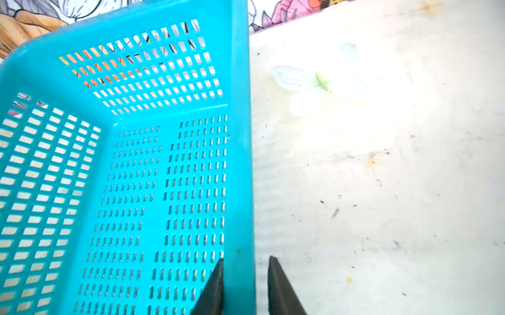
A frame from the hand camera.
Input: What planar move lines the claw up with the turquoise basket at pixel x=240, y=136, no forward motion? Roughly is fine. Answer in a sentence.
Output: The alignment correction needed for the turquoise basket at pixel x=240, y=136 in the gripper's own frame is 2 millimetres to the left and 60 millimetres up.
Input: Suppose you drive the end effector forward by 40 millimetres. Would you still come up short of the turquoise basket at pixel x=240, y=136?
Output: nope
